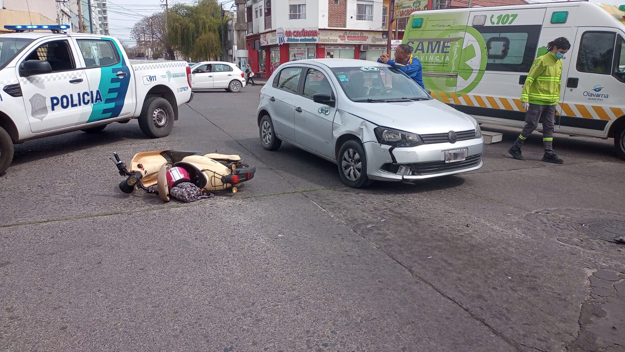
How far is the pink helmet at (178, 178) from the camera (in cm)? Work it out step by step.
Opposite edges: (167, 182), (189, 174)
Real size ≈ 28.1 cm
Size in pixels = sqrt((189 - 167)^2 + (182 - 174)^2) = 23 px
Focal length ≈ 490 px
Distance from the camera = focal length * real size / size in pixels = 490 * 28.1 / 23 = 598.7 cm
